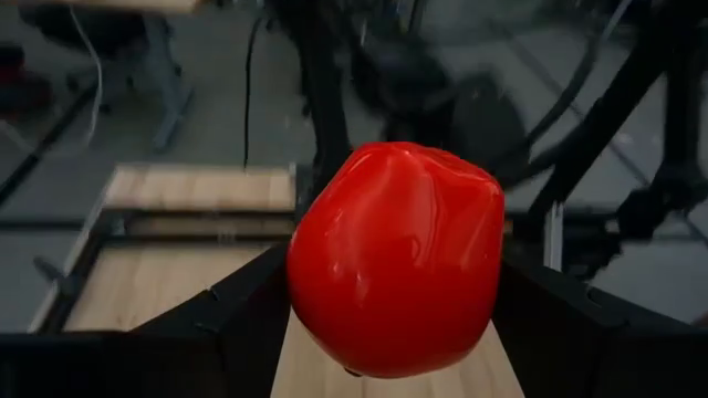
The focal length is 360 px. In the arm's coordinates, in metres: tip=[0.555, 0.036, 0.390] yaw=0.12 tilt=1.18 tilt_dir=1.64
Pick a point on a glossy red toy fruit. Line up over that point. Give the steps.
Glossy red toy fruit: pixel (394, 253)
Spot straight below the gripper: (389, 264)
Offset right in the picture ≈ -0.005 m
Offset up in the picture ≈ -0.020 m (measured in the arm's xy plane; from this camera angle, the point appears above the landing spot)
Picture right, in the arm's axes = (cos(yaw), sin(yaw)) = (cos(0.12), sin(0.12)) = (0.993, 0.120)
Picture up, in the arm's axes = (-sin(yaw), cos(yaw)) = (-0.120, 0.993)
Move = offset right × picture right + offset up × picture up = -0.005 × (0.993, 0.120) + (-0.020) × (-0.120, 0.993) = (-0.003, -0.020) m
New position = tip + move = (0.555, 0.036) + (-0.003, -0.020) = (0.552, 0.016) m
Distance to move = √((-0.003)² + (-0.020)²) = 0.02022 m
Lined up before the move (within 0.02 m)? 0.02022 ≥ 0.02, so no
